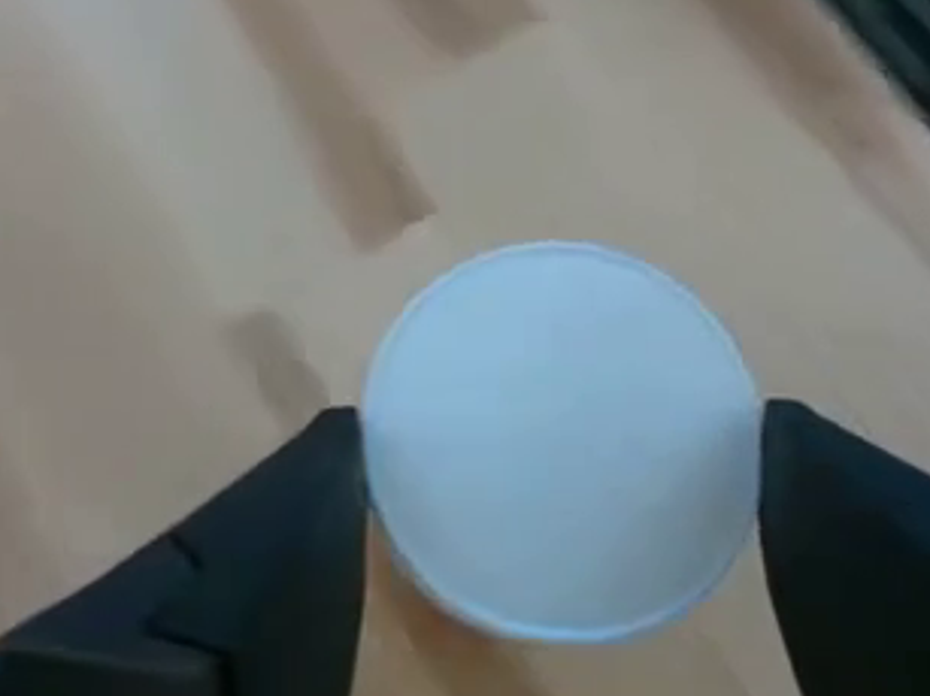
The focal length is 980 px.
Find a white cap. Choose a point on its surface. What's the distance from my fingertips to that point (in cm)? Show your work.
Where the fingertips would meet: at (552, 456), depth ≈ 11.0 cm
White cap: at (561, 397), depth ≈ 11.1 cm
Ahead = object depth − fingertip depth = 11.1 − 11.0 = 0.1 cm
Right of the fingertips ≈ 0.1 cm
Down from the fingertips ≈ -0.6 cm
Total distance = √(ahead² + right² + down²) = √(0.1² + 0.1² + (-0.6)²) = 0.6 cm
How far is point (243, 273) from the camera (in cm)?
18.3
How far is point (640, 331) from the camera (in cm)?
11.4
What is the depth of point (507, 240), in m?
0.189
